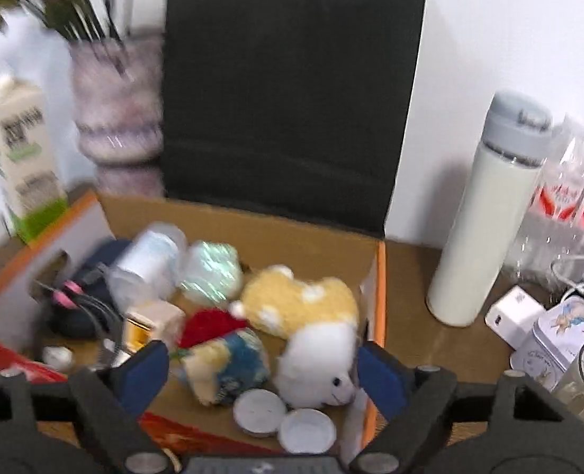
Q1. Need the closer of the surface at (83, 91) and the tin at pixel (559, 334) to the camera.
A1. That would be the tin at pixel (559, 334).

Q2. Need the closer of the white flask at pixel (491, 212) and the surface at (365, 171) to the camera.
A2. That would be the white flask at pixel (491, 212).

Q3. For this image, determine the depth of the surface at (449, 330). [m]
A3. Its depth is about 0.384 m.

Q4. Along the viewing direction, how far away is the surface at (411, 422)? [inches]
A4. Looks like 2.7 in.

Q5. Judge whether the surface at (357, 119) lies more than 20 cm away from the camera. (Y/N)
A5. Y.

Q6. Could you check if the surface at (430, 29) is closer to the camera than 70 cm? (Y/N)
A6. Y.

